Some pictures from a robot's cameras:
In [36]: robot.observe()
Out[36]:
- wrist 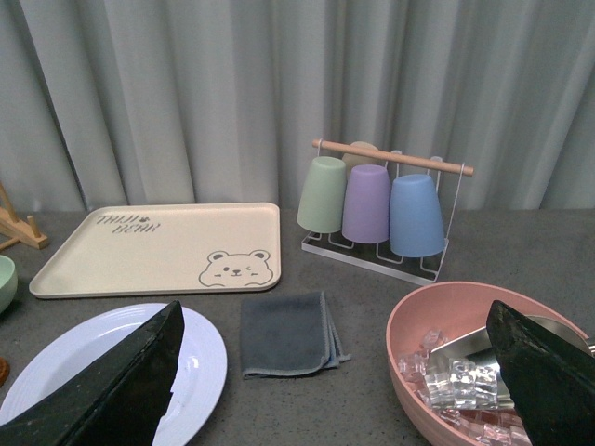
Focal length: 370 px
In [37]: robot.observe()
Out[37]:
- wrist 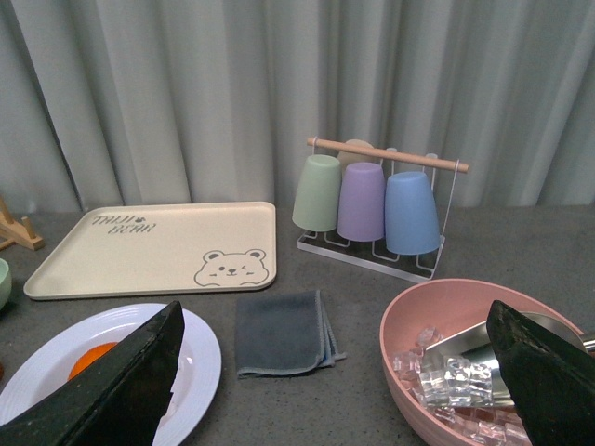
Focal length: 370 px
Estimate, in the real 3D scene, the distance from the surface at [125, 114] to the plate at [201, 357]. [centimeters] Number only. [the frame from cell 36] 50
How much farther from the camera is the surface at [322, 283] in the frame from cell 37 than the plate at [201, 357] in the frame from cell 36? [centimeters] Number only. 16
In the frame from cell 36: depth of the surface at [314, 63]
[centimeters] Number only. 65
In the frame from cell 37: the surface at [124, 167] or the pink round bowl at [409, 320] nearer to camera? pink round bowl at [409, 320]
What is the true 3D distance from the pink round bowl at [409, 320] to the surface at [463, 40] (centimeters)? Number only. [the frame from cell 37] 54
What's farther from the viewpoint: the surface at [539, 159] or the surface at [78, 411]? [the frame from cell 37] surface at [539, 159]
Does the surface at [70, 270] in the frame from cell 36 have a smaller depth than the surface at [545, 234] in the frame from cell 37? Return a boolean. True
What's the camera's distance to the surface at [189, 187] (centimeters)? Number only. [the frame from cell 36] 77
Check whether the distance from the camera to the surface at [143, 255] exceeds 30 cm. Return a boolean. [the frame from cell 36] True
